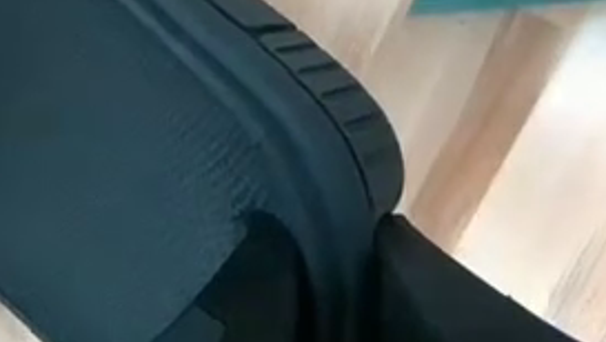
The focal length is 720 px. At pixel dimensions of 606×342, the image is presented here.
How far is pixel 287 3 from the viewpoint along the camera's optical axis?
0.20 meters

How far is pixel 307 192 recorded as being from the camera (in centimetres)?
9.6

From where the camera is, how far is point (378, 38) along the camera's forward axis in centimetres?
19.0

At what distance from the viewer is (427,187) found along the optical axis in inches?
13.18

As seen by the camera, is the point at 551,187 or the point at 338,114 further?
the point at 551,187

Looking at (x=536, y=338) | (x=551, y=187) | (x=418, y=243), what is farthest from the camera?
(x=551, y=187)

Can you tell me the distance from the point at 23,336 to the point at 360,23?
0.32m

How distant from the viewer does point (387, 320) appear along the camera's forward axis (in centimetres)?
9.0

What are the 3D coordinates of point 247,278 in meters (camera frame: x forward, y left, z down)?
(0.083, 0.006, 0.012)

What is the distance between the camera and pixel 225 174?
111 millimetres

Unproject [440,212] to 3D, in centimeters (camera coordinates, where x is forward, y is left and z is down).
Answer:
(33.3, -6.2, 1.8)

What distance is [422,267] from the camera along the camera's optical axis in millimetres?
87

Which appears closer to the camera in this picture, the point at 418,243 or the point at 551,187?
the point at 418,243

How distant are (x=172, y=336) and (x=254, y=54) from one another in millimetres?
47

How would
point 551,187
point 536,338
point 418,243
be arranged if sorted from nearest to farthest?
point 536,338, point 418,243, point 551,187

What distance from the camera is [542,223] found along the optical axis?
316 millimetres

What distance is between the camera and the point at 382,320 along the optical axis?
0.09m

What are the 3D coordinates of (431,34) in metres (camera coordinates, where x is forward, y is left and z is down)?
(0.332, -0.059, -0.063)

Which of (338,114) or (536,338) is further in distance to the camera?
(338,114)

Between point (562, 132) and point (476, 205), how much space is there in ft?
0.16
